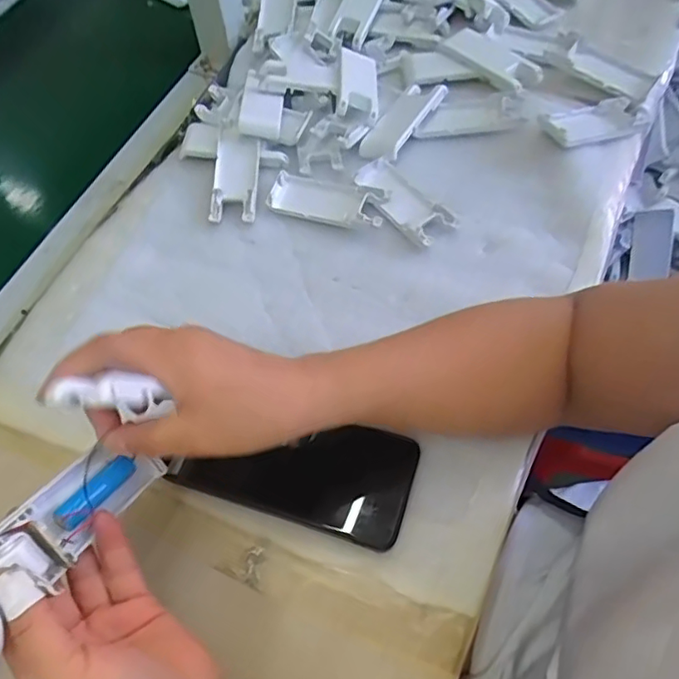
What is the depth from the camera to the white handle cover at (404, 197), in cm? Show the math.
Opposite edges: (373, 160), (451, 228)
Physical span across the line of sight ≈ 8.8 cm
Span in pixels = √((451 - 373)² + (228 - 160)²) = 103 px
Focal length ≈ 570 px
Depth = focal length × physical span / span in pixels = 570 × 8.8 / 103 = 48.7 cm
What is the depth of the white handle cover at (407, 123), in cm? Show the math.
Opposite edges: (436, 86), (376, 159)
Physical span across the line of sight ≈ 8.8 cm
Span in pixels = √((436 - 376)² + (159 - 86)²) = 94 px
Depth = focal length × physical span / span in pixels = 570 × 8.8 / 94 = 53.4 cm
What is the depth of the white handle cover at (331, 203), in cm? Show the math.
Opposite edges: (267, 197), (381, 220)
Physical span across the line of sight ≈ 10.1 cm
Span in pixels = √((381 - 267)² + (220 - 197)²) = 116 px
Depth = focal length × physical span / span in pixels = 570 × 10.1 / 116 = 49.6 cm
